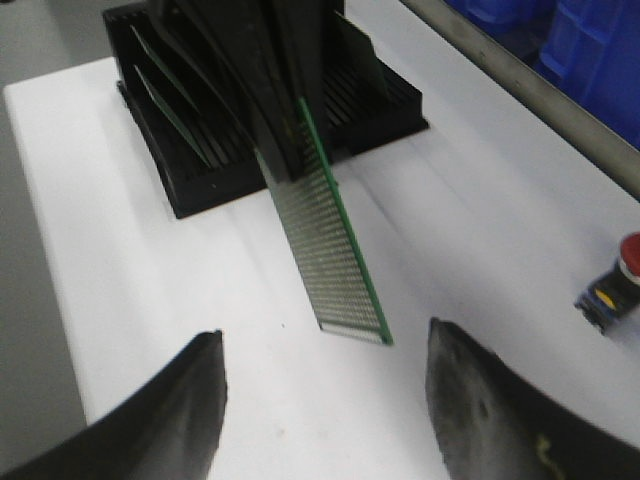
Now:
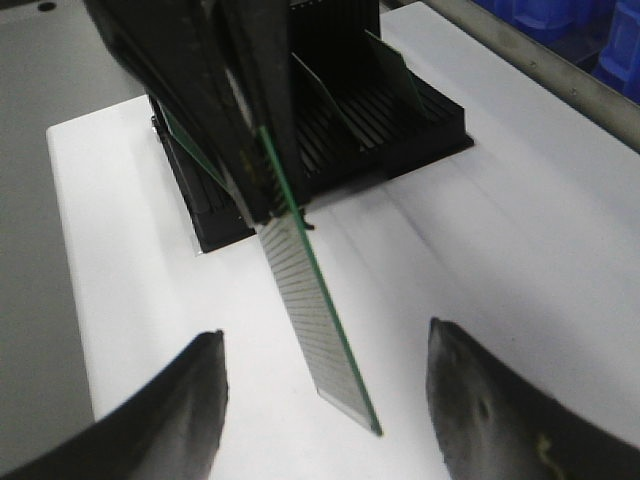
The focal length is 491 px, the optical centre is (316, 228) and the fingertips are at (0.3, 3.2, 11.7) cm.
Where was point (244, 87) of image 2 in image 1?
[285, 64]
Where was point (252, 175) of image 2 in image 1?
[291, 137]
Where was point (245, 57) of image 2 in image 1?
[288, 39]
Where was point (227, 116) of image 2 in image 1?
[273, 87]
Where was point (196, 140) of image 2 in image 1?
[231, 106]
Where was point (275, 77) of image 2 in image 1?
[310, 57]
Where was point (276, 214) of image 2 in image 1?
[306, 173]
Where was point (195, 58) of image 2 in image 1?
[250, 37]
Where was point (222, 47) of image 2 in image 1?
[269, 29]
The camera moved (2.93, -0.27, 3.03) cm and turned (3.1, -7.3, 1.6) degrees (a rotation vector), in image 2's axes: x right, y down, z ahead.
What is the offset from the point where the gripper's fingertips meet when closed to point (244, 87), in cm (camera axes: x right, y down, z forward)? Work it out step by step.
Same point in image 1: (285, 64)
Lens distortion: small
With the camera's turn undone = (285, 64) rotated by (-3.1, 7.3, -1.6) degrees = (344, 93)
Parallax in x = 344 - 244 = 100 px
Pixels from centre = 344 - 316 = 28 px
Depth = (focal length * move right - pixels from centre * move ahead) / parallax = (491 * 2.93 - 28 * 3.03) / 100 = (1438.63 - 84.84) / 100 = 1353.79 / 100 = 13.5 cm
Right of the camera = (x - centre x) * depth / focal length = (244 - 316) * 13.5 / 491 = -2.0 cm
Down from the camera = (y - centre y) * depth / focal length = (87 - 228) * 13.5 / 491 = -3.9 cm
From the fingertips = (right, down, depth) - fingertips = (-2.0, -3.9, 13.5) - (0.3, 3.2, 11.7) = (-2.3, -7.1, 1.8) cm
Between the fingers? no
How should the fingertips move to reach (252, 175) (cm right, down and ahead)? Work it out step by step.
Same point in image 1: (291, 137)
Lens distortion: small
With the camera's turn undone = (291, 137) rotated by (-3.1, 7.3, -1.6) degrees = (351, 164)
Parallax in x = 351 - 252 = 99 px
Pixels from centre = 351 - 316 = 35 px
Depth = (focal length * move right - pixels from centre * move ahead) / parallax = (491 * 2.93 - 35 * 3.03) / 99 = (1438.63 - 106.05) / 99 = 1332.58 / 99 = 13.5 cm
Right of the camera = (x - centre x) * depth / focal length = (252 - 316) * 13.5 / 491 = -1.8 cm
Down from the camera = (y - centre y) * depth / focal length = (175 - 228) * 13.5 / 491 = -1.5 cm
From the fingertips = (right, down, depth) - fingertips = (-1.8, -1.5, 13.5) - (0.3, 3.2, 11.7) = (-2.1, -4.7, 1.8) cm
Between the fingers? no
